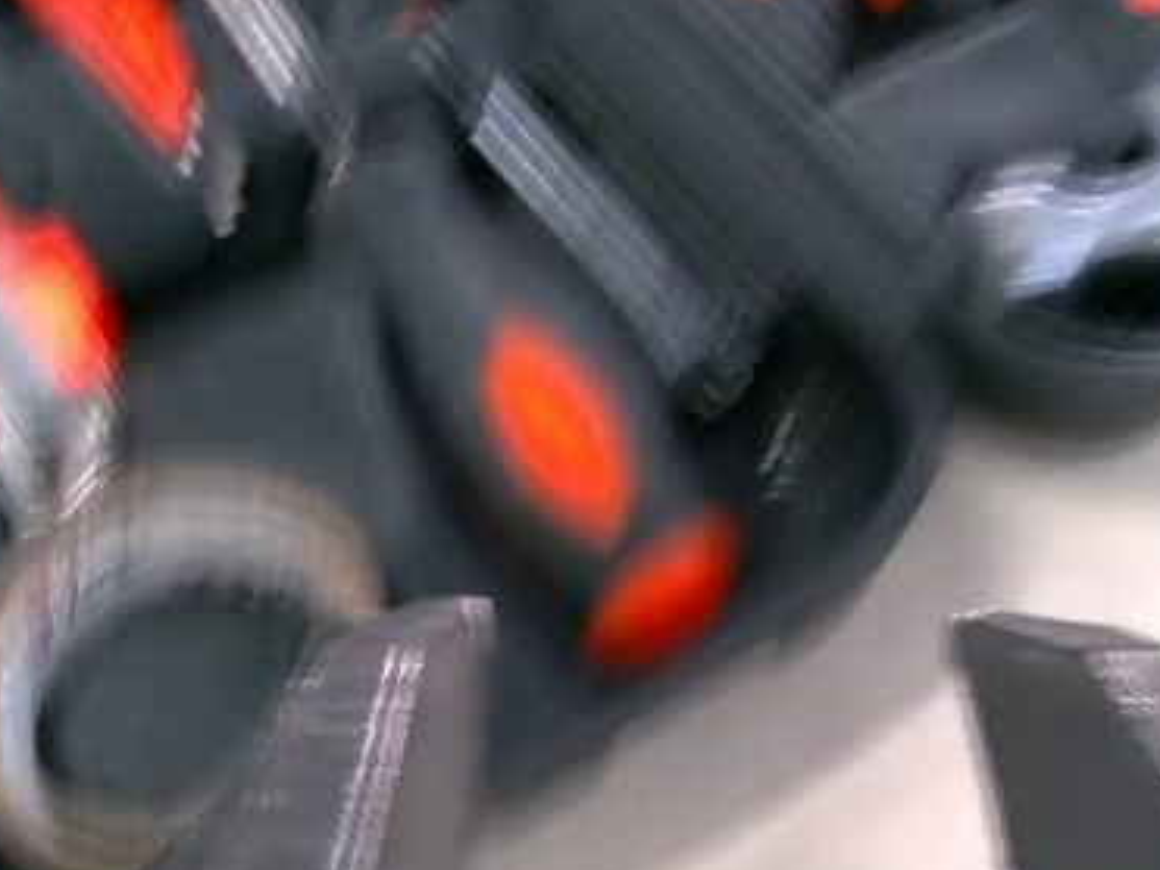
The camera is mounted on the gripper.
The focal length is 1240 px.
With the gripper opened to 0.02 m, will the screwdriver at pixel (545, 417) fit between the fingers? Answer in JSON.
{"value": false}
the depth at the tape roll at pixel (170, 533) (metres)? No need to be exact. Answer in JSON.
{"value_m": 0.17}
